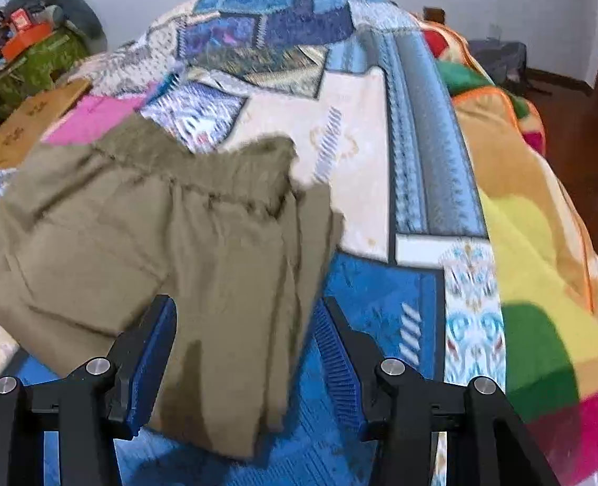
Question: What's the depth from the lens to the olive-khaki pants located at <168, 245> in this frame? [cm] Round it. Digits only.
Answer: 17

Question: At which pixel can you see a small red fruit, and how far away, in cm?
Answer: Not visible

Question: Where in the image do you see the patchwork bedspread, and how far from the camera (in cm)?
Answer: <363, 150>, 33 cm

